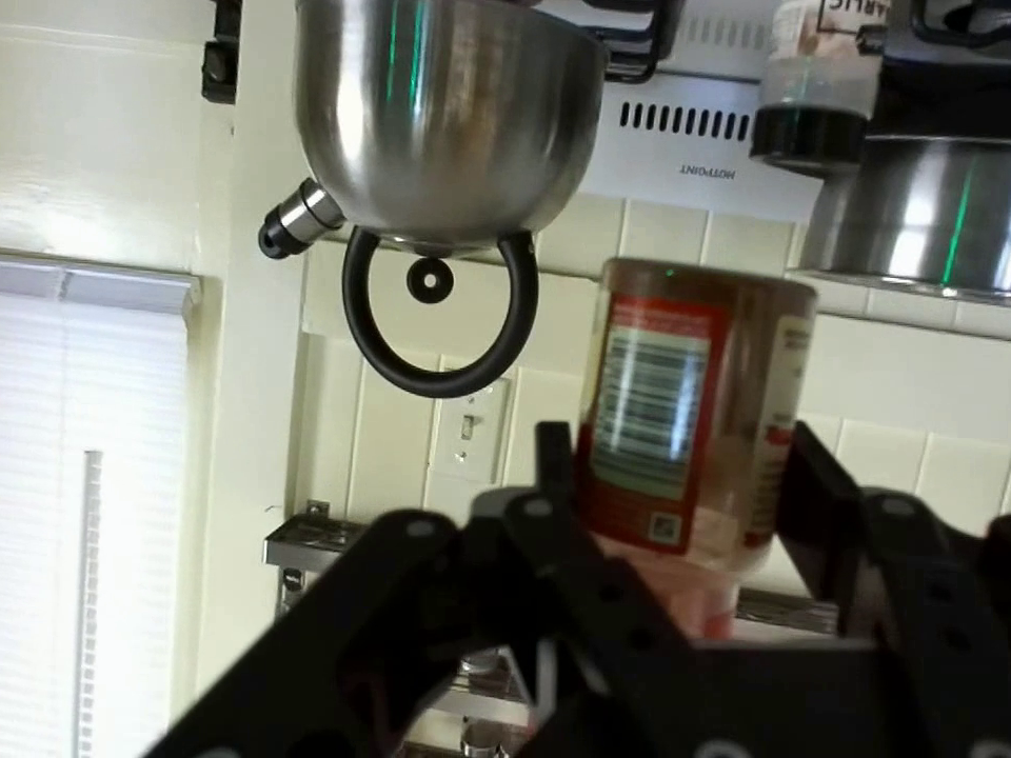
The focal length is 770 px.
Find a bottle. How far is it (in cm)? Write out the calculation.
Location: (656, 411)
Endpoints: (657, 566), (714, 268)
Span in pixels = √((714 - 657)² + (566 - 268)²) = 303 px
Actual span ≈ 5.5 cm
Distance = focal length × actual span / span in pixels = 770 × 5.5 / 303 = 14.0 cm
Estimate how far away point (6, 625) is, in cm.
102.7
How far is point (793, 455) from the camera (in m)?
0.15
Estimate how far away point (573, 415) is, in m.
0.80
